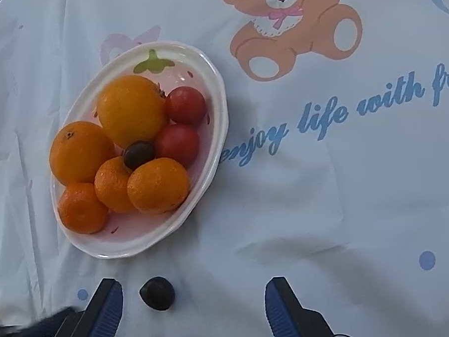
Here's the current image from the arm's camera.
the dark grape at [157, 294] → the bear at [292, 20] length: 23 centimetres
